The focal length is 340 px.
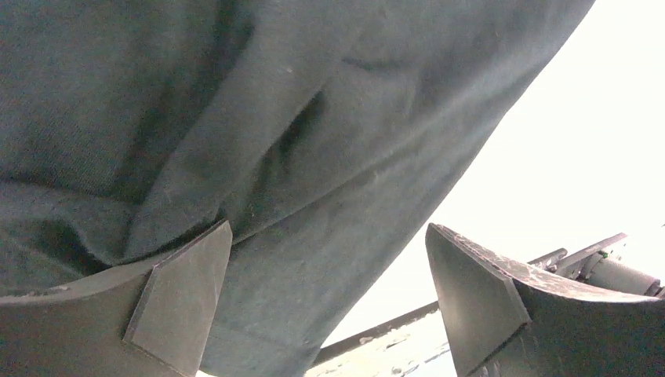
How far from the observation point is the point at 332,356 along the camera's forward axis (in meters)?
0.227

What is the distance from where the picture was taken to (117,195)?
123 mm

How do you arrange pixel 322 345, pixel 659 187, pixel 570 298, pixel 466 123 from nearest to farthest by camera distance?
1. pixel 570 298
2. pixel 466 123
3. pixel 322 345
4. pixel 659 187

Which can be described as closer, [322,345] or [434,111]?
[434,111]

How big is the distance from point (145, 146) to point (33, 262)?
0.053 meters

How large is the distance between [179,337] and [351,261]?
0.355ft

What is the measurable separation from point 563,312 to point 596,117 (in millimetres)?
320

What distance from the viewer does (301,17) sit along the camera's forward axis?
0.408ft

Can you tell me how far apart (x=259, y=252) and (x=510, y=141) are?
0.643 ft

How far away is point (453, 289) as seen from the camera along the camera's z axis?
116 mm

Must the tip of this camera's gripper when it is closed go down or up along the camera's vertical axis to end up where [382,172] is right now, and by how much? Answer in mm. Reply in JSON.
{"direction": "up", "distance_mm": 27}

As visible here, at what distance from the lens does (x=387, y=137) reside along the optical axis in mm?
162

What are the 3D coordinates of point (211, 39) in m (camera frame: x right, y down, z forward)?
(-0.043, -0.053, 0.120)

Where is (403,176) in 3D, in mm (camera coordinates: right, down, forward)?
(39, -7, 185)

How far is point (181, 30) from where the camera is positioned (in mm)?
114

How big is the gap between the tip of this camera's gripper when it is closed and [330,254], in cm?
3.4

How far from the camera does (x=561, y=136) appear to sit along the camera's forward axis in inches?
11.08

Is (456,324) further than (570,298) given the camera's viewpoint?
Yes

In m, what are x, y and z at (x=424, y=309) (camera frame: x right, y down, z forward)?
(0.073, 0.095, 0.267)

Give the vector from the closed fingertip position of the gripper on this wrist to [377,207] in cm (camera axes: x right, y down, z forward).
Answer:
(2.8, -0.8, 3.6)

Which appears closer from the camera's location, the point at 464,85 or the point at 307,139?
the point at 307,139

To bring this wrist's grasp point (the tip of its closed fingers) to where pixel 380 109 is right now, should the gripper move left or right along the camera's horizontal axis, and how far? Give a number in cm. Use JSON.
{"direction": "right", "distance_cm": 2.5}

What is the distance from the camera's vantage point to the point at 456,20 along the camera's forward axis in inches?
6.40

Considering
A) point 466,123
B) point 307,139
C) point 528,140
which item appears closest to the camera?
point 307,139

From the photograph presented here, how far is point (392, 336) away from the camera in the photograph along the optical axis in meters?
0.256

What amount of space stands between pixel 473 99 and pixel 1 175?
0.204 m

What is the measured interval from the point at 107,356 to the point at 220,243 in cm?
6.8
